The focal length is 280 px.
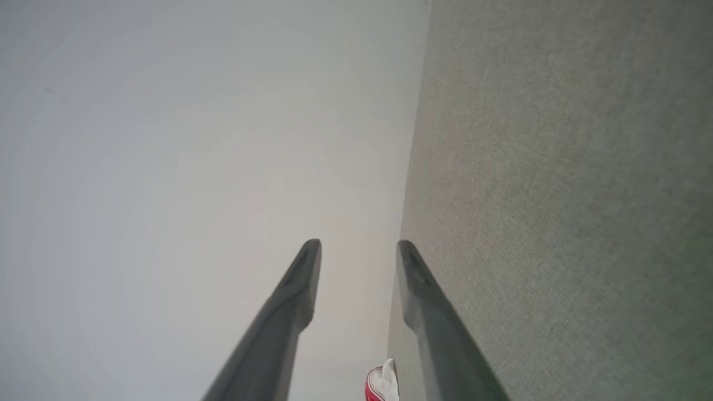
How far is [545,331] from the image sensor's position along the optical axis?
0.493 feet

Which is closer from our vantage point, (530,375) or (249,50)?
(530,375)

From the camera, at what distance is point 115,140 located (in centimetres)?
52.0

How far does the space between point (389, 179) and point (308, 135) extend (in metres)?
0.198

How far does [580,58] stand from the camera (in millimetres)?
120

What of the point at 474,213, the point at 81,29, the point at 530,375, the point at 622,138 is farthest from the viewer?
the point at 81,29

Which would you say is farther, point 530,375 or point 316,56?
point 316,56

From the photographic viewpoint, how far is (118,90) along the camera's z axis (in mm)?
483

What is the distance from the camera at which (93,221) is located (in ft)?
1.928

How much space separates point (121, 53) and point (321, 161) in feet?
1.288

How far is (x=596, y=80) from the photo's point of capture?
0.372 feet

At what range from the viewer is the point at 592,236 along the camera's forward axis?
0.394 ft

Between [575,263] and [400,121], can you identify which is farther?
[400,121]

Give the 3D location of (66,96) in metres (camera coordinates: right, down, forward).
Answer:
(-0.520, -0.187, 0.474)

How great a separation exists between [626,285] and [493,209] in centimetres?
9.2

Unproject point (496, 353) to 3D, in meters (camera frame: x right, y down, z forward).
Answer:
(0.102, 0.111, 0.196)

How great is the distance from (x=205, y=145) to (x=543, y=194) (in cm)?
57.4

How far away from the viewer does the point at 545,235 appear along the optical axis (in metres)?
0.147

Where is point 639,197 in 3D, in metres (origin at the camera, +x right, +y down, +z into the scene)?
(0.108, -0.001, 0.100)

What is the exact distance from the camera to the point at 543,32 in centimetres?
14.1

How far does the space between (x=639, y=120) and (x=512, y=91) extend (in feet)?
0.260

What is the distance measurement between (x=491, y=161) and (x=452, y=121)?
0.264 ft

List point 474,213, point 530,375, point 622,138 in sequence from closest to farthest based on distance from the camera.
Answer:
point 622,138, point 530,375, point 474,213
